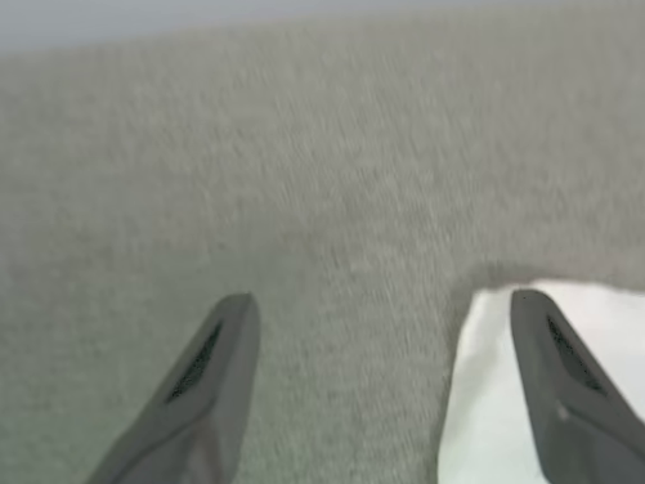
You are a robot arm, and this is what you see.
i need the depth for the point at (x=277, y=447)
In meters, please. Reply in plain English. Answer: The depth of the point at (x=277, y=447) is 0.169 meters.
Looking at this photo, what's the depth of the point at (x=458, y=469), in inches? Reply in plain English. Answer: From the lens, the point at (x=458, y=469) is about 6.6 inches away.
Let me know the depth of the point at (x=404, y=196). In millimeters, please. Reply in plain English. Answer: Looking through the camera, the point at (x=404, y=196) is about 200 millimeters away.
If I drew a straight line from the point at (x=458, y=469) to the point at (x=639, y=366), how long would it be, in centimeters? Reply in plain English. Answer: The real-world distance between the point at (x=458, y=469) and the point at (x=639, y=366) is approximately 6.3 centimeters.
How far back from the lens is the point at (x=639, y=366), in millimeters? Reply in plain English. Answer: In this image, the depth of the point at (x=639, y=366) is roughly 178 millimeters.
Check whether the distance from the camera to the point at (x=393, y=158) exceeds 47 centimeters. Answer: no
